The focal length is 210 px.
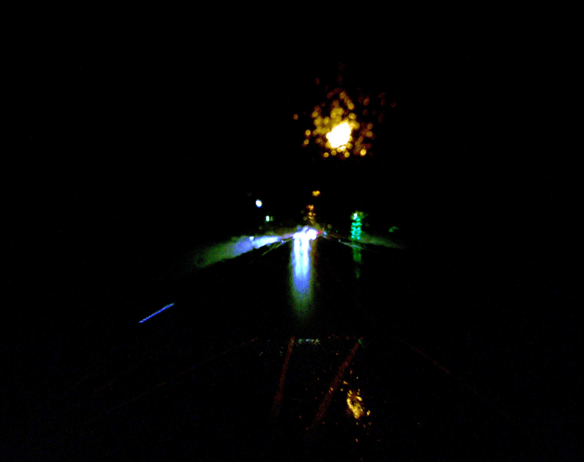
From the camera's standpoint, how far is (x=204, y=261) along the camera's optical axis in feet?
26.8

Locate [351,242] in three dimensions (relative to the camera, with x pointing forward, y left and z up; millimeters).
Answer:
(22505, -6394, -972)

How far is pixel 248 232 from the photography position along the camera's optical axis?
51.3 feet

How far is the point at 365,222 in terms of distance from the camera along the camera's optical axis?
820 inches

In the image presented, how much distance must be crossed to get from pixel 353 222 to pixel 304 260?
53.0ft

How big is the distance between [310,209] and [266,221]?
36.4 feet

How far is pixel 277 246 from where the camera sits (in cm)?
2147

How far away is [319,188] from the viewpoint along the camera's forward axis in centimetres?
1629

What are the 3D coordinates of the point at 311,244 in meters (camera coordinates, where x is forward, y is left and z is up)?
(23.08, -2.07, -1.28)

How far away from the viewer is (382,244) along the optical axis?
16060mm

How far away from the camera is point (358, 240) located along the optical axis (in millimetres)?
23024

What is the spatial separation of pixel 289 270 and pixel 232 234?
490cm

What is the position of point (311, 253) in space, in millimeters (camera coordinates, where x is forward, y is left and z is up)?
(14581, -1342, -1447)

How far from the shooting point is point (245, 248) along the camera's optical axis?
46.4ft

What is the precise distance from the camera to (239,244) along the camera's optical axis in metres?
13.2

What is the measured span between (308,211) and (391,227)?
23.2 meters
